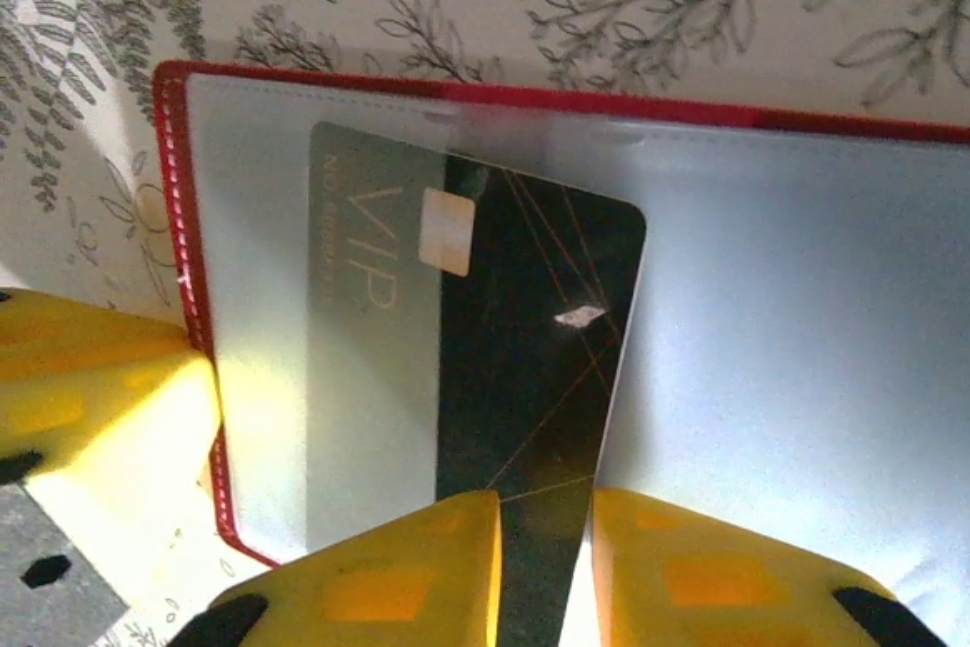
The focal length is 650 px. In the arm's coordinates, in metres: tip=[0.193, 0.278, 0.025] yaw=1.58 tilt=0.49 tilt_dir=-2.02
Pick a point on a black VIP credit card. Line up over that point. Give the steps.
Black VIP credit card: at (500, 342)
Going straight down, the gripper lands at: (570, 491)
Error right in the picture ≈ -0.011 m
Error up in the picture ≈ 0.023 m
Picture right, in the arm's axes = (cos(yaw), sin(yaw)) = (cos(1.58), sin(1.58)) = (-0.009, 1.000)
Picture up, in the arm's axes = (-sin(yaw), cos(yaw)) = (-1.000, -0.009)
Move = error right × picture right + error up × picture up = -0.011 × (-0.009, 1.000) + 0.023 × (-1.000, -0.009) = (-0.023, -0.011) m
Target = tip + move = (0.193, 0.278) + (-0.023, -0.011) = (0.170, 0.267) m
Distance to move = √((-0.023)² + (-0.011)²) = 0.025 m
Already lined up (within 0.02 m)? 0.025 ≥ 0.02, so no
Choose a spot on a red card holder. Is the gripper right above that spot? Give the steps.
Red card holder: at (180, 209)
Going straight down, the gripper lands at: (570, 491)
Error right in the picture ≈ -0.079 m
Error up in the picture ≈ 0.042 m
Picture right, in the arm's axes = (cos(yaw), sin(yaw)) = (cos(1.58), sin(1.58)) = (-0.009, 1.000)
Picture up, in the arm's axes = (-sin(yaw), cos(yaw)) = (-1.000, -0.009)
Move = error right × picture right + error up × picture up = -0.079 × (-0.009, 1.000) + 0.042 × (-1.000, -0.009) = (-0.041, -0.079) m
Target = tip + move = (0.193, 0.278) + (-0.041, -0.079) = (0.152, 0.199) m
Distance to move = √((-0.041)² + (-0.079)²) = 0.089 m
Lined up (within 0.02 m)? 0.089 ≥ 0.02, so no
